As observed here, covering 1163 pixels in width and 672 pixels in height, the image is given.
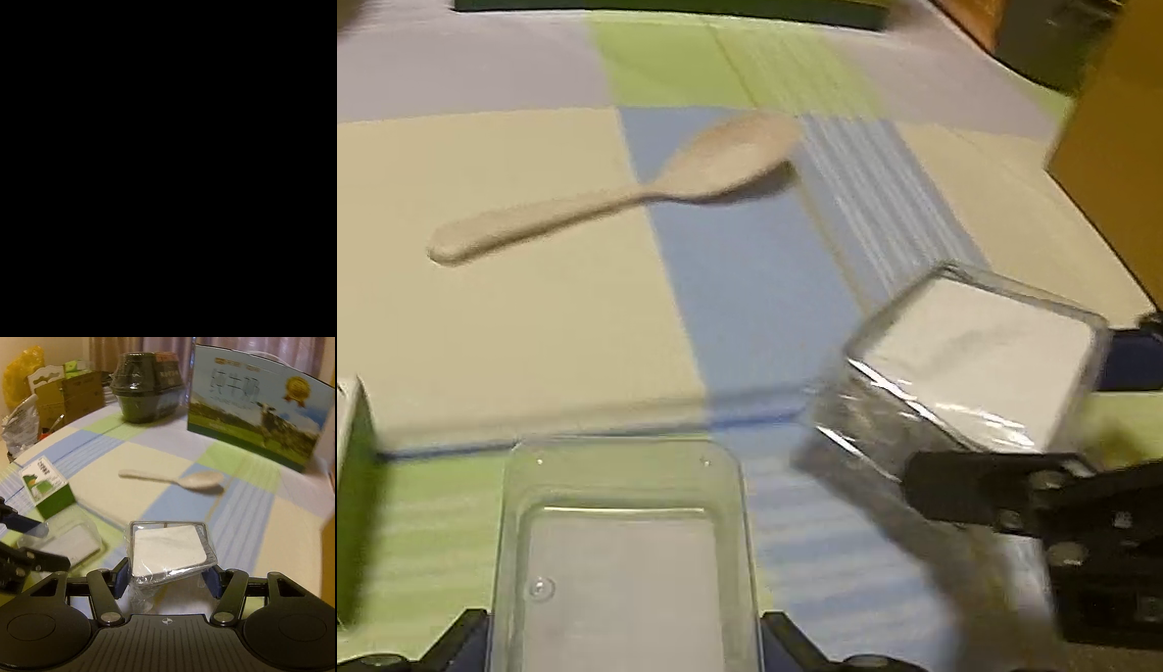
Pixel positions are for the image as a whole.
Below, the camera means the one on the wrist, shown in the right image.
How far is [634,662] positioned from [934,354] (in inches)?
4.56

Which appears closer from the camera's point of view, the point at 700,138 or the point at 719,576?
the point at 719,576

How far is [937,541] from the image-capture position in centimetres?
21.6

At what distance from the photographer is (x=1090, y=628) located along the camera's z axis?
12.1 cm

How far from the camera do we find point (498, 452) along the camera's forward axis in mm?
198

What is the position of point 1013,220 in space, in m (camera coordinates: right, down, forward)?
(0.128, -0.058, 0.353)

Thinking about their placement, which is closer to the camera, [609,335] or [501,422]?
[501,422]

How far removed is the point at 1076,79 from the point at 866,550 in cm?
43.2

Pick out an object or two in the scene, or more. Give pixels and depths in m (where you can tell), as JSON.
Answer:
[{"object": "clear plastic tray", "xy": [623, 625]}, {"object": "wrapped white packet", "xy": [970, 375], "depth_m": 0.194}, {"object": "checked desk", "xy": [457, 149], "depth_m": 0.284}, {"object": "pale spoon", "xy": [623, 201], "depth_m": 0.280}, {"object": "table", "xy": [457, 363], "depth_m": 0.214}]

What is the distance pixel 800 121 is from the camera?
360 mm

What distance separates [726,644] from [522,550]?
0.043 m

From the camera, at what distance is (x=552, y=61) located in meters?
0.349

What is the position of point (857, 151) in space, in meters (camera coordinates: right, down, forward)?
(0.052, -0.088, 0.354)

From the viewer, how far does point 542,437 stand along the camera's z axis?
0.204 metres

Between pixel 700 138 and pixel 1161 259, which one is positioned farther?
pixel 1161 259

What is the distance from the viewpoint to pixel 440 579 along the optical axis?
0.551 ft

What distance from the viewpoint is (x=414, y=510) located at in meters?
0.179

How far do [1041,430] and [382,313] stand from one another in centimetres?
19.4
